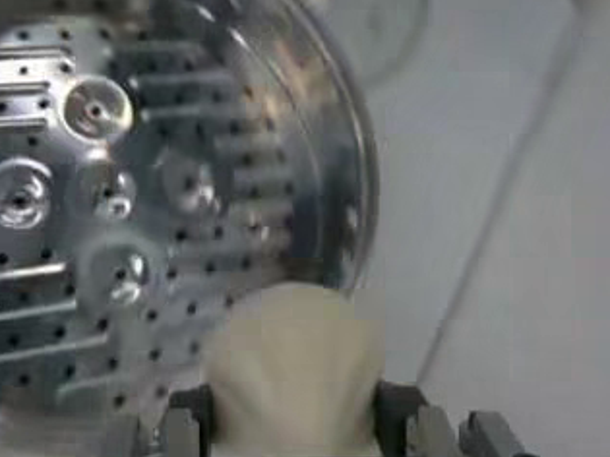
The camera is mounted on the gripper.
| distant one of the surface at column 504, row 252, the surface at column 47, row 285 | the surface at column 504, row 252 |
| farther from camera (the perforated steel steamer seen at column 31, row 177 vs the surface at column 545, row 223) | the surface at column 545, row 223 |
| closer to viewer the surface at column 200, row 119 vs the surface at column 421, row 103 | the surface at column 200, row 119 |
| the surface at column 504, row 252–the perforated steel steamer seen at column 31, row 177 distance | 430 mm |
| the surface at column 202, row 146 depth | 416 mm |
| range the surface at column 421, row 103 to the surface at column 545, row 223 | 180 mm |
